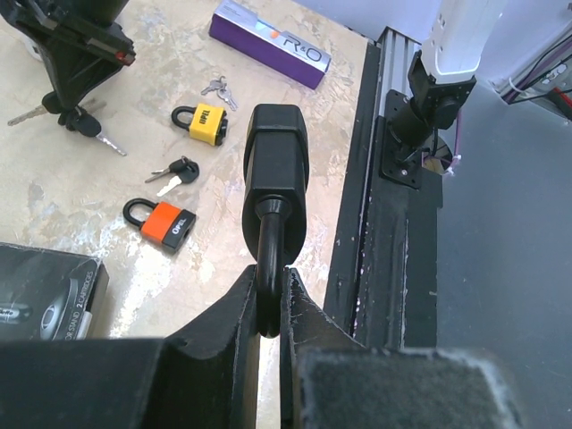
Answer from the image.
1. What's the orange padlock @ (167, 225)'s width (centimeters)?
It measures about 4.1 cm.
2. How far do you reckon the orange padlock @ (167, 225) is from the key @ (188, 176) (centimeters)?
Roughly 7.5 cm in a straight line.
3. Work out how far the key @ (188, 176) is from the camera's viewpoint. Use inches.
16.1 in or so.
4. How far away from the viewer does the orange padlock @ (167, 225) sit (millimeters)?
It's about 361 mm away.
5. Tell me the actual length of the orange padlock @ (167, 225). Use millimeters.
Probably 75 mm.
